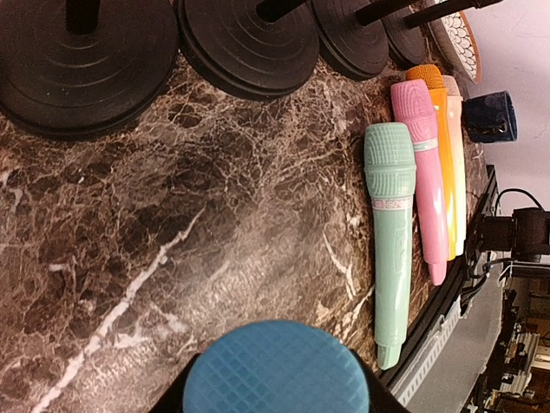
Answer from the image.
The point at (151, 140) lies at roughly 14.9cm from the camera.
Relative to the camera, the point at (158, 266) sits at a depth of 15.1cm.
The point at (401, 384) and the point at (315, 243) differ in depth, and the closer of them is the point at (315, 243).
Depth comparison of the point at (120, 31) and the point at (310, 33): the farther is the point at (310, 33).
